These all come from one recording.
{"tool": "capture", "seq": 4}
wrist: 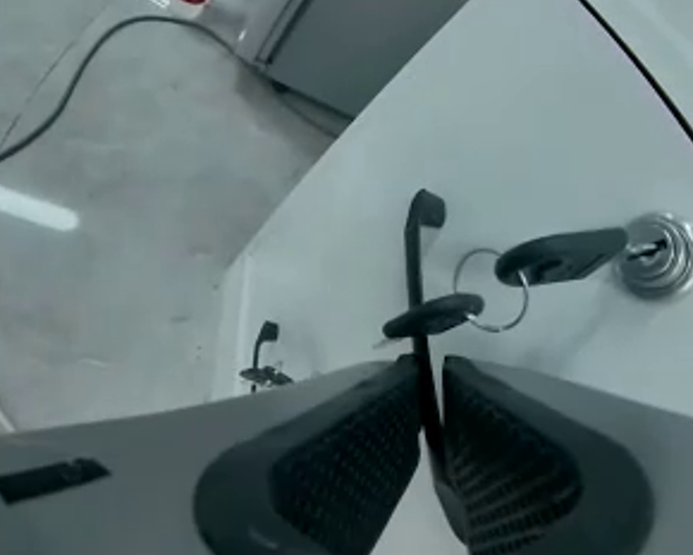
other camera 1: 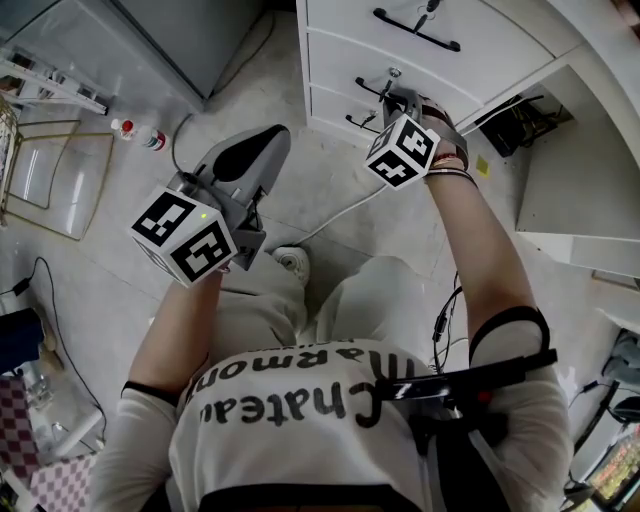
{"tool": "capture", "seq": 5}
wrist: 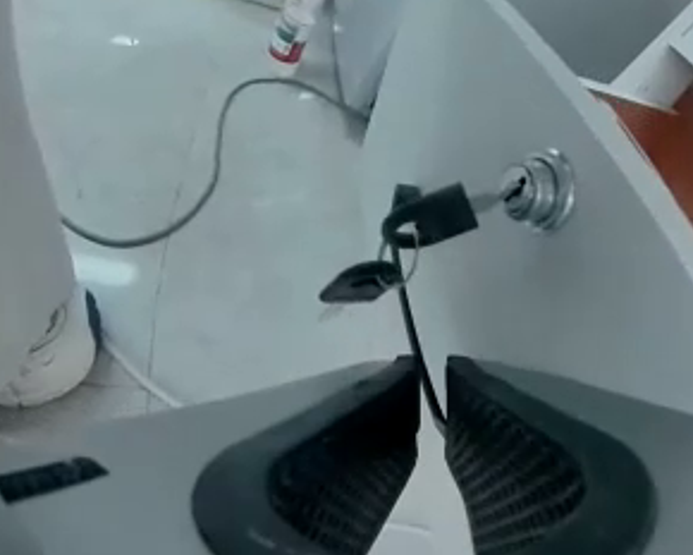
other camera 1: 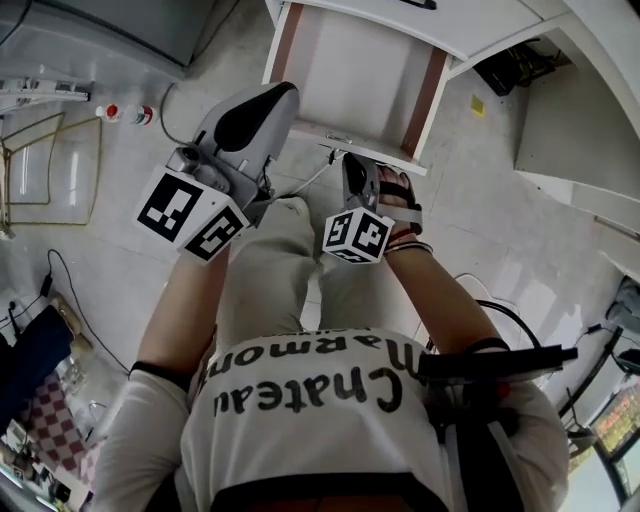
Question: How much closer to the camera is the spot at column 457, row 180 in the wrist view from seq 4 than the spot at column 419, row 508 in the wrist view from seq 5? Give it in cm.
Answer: 27.2

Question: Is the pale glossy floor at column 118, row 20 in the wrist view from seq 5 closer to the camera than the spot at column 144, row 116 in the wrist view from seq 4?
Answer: No

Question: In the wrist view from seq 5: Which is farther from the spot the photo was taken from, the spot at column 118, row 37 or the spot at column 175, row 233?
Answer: spot at column 118, row 37

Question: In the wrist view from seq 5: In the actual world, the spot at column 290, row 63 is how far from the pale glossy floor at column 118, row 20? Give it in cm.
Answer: 35.1

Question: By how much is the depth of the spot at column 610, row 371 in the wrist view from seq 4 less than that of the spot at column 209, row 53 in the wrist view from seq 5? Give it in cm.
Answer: 52.7

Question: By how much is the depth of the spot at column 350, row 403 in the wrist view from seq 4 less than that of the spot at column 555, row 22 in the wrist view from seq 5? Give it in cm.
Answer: 38.0

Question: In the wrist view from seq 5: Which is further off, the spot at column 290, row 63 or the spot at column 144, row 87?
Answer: spot at column 290, row 63

